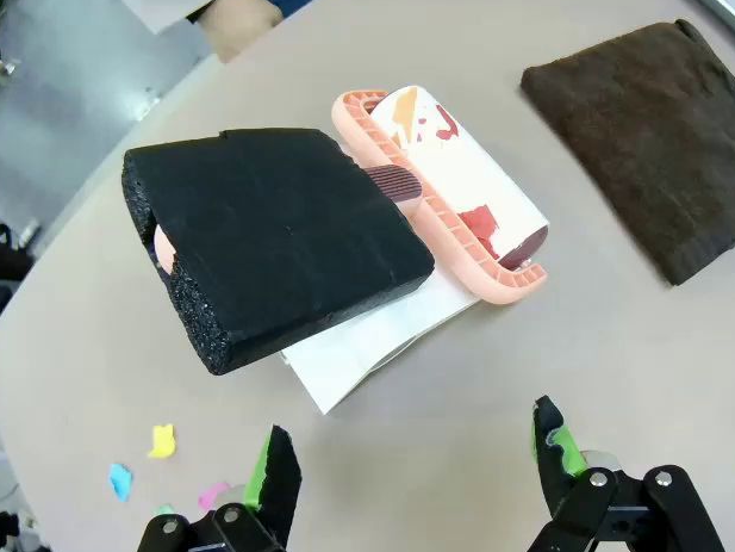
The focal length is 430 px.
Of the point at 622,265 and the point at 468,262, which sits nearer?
the point at 468,262

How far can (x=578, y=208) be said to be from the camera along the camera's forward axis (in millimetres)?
236

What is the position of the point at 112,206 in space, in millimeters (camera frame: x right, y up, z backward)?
(-204, 56, -301)

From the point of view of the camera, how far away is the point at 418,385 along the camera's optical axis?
23.5cm

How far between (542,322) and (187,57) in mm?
1580

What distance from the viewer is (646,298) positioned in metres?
0.218

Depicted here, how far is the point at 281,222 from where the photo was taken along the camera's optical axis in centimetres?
12.8

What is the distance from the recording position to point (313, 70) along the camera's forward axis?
0.289 m

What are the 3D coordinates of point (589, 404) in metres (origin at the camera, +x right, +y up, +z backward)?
(0.125, -0.072, -0.214)

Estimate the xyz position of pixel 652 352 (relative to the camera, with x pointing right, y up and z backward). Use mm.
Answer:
(166, -44, -211)

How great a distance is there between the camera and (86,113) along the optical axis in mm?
1166

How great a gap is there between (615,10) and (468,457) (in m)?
0.343

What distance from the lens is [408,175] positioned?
0.188 m

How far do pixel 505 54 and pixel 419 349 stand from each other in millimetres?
209

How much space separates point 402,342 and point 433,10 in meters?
0.260

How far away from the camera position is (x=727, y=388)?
19.5 cm

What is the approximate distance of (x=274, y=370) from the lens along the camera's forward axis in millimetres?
252

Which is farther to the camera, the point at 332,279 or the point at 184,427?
the point at 184,427

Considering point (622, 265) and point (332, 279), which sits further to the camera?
point (622, 265)

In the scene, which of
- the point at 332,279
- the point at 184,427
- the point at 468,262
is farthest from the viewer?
the point at 184,427

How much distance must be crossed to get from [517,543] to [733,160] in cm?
28.5

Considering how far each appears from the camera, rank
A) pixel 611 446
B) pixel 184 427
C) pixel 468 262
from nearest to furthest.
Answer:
pixel 468 262 < pixel 611 446 < pixel 184 427

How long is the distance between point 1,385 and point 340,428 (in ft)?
1.132
